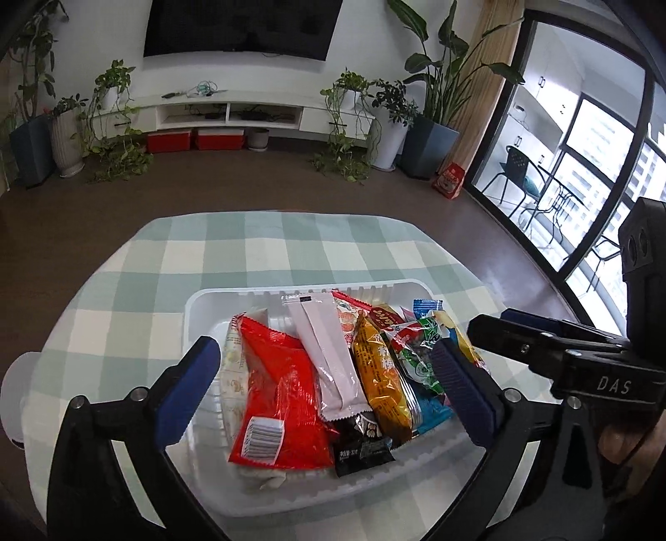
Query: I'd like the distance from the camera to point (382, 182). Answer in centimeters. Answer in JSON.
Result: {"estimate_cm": 185.8}
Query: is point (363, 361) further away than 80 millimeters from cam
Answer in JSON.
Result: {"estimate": true}
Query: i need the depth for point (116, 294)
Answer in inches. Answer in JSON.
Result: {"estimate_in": 9.2}
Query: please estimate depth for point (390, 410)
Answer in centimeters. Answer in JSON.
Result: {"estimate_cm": 17.0}
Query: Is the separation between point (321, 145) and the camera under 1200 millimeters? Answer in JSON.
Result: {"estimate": false}
